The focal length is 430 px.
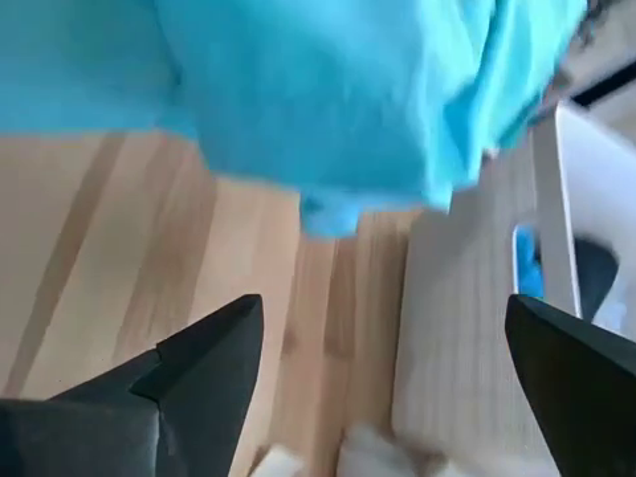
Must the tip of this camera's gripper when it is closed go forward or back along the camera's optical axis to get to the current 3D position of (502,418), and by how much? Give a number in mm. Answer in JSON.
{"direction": "forward", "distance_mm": 190}

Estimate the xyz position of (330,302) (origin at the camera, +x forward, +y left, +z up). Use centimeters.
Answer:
(43.6, -1.4, -6.5)

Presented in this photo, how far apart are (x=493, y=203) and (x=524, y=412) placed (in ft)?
0.58

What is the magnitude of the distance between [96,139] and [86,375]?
0.18 m

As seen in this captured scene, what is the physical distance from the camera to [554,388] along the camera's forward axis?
8.2 centimetres

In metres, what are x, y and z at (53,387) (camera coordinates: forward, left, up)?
(0.287, 0.172, -0.097)

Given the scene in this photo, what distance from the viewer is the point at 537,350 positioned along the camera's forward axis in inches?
3.46

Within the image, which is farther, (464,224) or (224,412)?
(464,224)

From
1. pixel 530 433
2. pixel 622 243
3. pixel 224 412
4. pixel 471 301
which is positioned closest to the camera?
pixel 224 412

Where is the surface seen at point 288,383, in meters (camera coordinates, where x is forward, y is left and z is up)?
(0.381, 0.026, -0.128)

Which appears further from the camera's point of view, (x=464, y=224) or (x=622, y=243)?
(x=622, y=243)

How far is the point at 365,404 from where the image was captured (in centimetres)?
41.8

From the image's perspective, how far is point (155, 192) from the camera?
37.1 centimetres

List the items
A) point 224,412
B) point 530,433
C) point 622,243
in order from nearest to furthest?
point 224,412 < point 530,433 < point 622,243

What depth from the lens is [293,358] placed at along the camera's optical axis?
1.285ft

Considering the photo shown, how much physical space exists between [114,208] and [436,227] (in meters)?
0.31

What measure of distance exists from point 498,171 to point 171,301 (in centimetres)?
30.2

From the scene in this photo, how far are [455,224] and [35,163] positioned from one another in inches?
14.18

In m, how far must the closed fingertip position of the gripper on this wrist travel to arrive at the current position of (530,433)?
0.23

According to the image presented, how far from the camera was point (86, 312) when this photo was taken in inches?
12.32

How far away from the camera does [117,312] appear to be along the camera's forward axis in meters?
0.32

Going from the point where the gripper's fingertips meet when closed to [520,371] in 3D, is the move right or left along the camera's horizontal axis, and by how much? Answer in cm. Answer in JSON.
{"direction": "right", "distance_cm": 2.9}

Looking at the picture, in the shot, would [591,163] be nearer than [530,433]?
No

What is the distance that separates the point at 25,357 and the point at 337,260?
27.8cm

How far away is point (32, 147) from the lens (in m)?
0.33

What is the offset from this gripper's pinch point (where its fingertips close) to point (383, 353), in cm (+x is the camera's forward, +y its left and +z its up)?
(34.4, -5.3, -10.3)

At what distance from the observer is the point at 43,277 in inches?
12.02
